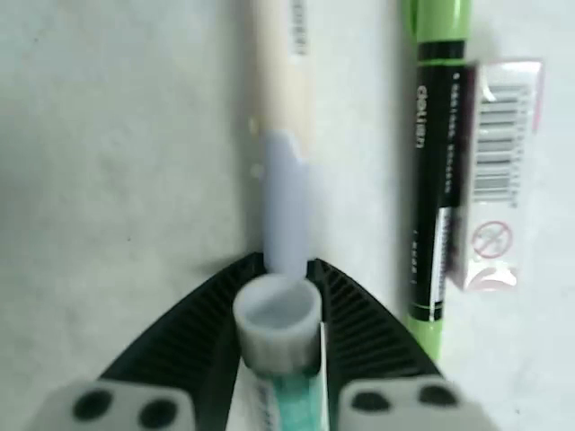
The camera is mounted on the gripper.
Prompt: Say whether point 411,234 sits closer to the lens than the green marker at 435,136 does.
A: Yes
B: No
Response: B: No

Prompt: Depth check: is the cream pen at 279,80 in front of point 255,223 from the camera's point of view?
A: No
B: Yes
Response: B: Yes

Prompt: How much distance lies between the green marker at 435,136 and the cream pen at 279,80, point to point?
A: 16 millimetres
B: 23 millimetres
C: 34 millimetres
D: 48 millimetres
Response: D: 48 millimetres

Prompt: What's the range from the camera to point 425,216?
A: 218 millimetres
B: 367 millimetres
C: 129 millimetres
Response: C: 129 millimetres

